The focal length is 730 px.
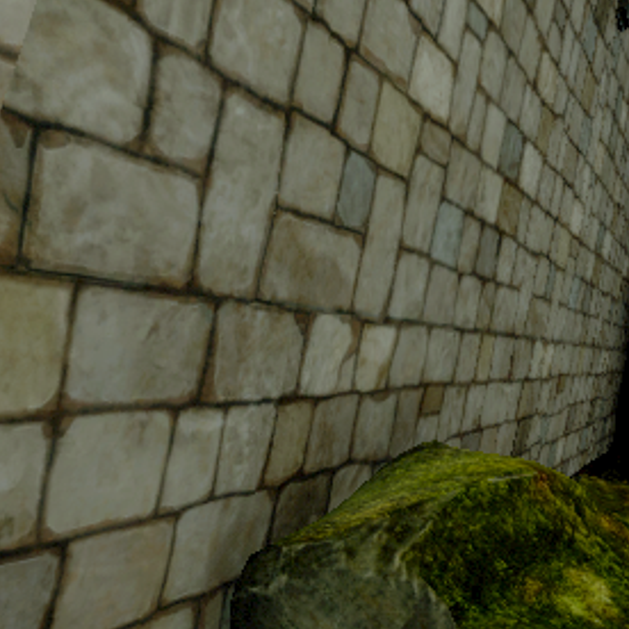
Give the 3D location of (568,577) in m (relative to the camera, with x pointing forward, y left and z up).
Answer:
(2.41, -0.85, -0.87)

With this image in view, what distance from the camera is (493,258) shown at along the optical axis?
16.2ft

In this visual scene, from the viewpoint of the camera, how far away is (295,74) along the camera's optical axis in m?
2.59

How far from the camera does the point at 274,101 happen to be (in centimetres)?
250

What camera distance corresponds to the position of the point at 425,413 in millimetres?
4287

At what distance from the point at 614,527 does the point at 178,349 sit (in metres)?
1.83

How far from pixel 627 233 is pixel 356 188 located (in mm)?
8072

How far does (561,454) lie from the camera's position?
847cm

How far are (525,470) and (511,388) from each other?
3.21 metres

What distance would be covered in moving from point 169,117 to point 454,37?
7.13ft

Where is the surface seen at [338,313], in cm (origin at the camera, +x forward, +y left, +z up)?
(316, -11, 1)

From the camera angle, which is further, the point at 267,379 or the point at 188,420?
the point at 267,379

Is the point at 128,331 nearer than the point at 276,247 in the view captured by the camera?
Yes

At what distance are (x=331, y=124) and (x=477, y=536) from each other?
163 cm

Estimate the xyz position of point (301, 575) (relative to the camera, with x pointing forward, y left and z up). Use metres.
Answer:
(2.49, 0.04, -0.89)

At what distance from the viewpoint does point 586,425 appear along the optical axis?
9.77 metres

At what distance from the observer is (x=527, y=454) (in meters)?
6.94

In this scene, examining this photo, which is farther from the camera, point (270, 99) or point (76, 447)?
point (270, 99)

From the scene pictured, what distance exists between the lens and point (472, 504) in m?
2.59

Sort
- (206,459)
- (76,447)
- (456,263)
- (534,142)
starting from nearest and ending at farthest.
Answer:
(76,447) → (206,459) → (456,263) → (534,142)

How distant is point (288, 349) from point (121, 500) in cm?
91

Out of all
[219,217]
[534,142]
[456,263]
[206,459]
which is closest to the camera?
[219,217]

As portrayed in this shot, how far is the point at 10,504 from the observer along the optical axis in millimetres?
1870
